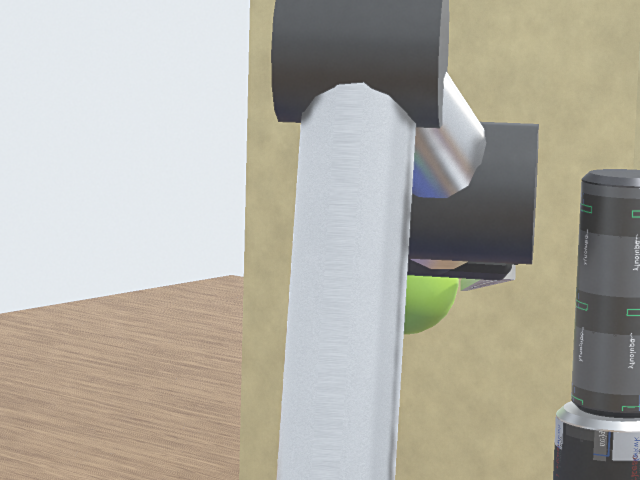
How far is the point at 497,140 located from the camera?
1.073m

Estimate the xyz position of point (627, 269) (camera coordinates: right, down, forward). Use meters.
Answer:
(0.168, 0.016, 1.069)

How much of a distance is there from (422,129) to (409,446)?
260.2 centimetres

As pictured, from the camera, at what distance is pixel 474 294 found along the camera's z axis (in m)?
3.473

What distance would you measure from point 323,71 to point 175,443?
3935mm

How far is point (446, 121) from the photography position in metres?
1.041

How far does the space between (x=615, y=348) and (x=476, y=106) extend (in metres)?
2.376

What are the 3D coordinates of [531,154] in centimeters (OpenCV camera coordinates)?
(11.5, -4.7, 106.6)

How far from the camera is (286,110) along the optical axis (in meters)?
1.015

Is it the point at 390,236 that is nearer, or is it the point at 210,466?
the point at 390,236

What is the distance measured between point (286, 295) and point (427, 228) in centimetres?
267.8

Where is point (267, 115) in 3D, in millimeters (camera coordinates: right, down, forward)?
(-100, -237, 3732)

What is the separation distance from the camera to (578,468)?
42.77 inches

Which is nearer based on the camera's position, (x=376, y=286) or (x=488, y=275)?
(x=376, y=286)

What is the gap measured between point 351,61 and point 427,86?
4.1 cm

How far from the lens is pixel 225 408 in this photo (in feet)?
17.246

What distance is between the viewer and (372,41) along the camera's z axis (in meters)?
0.991

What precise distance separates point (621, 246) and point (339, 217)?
6.92 inches

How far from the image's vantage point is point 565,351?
3366mm

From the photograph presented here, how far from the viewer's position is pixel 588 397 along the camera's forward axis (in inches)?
42.86

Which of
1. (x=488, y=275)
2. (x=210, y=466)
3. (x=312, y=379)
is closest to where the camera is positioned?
(x=312, y=379)

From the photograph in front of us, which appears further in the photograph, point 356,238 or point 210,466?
point 210,466

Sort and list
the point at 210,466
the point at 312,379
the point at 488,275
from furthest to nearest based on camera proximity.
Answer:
the point at 210,466, the point at 488,275, the point at 312,379
